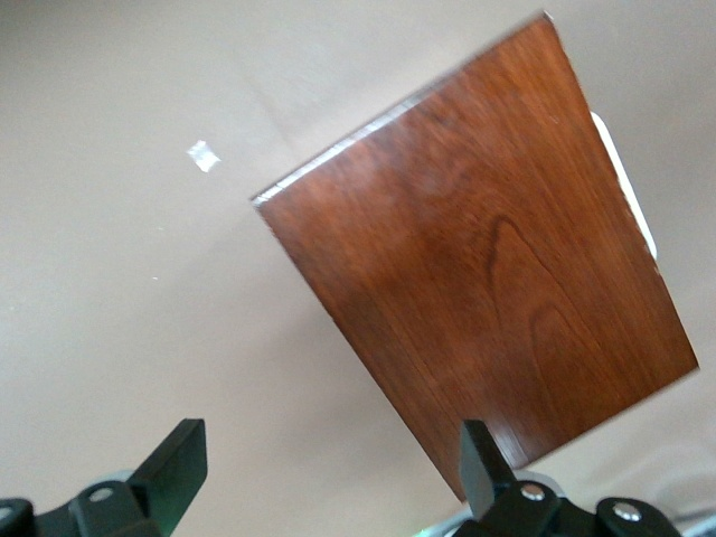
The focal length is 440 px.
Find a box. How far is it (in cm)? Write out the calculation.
Pixel: (492, 257)
Edge pixels: (359, 357), (620, 189)
Apparent size = √((620 - 359)² + (357 - 189)²) = 310 px
Real size ≈ 25.0 cm
Depth = focal length × real size / apparent size = 440 × 25.0 / 310 = 35.5 cm
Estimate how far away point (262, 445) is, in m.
0.62
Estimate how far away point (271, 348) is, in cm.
58.0
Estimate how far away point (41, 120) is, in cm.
49.0
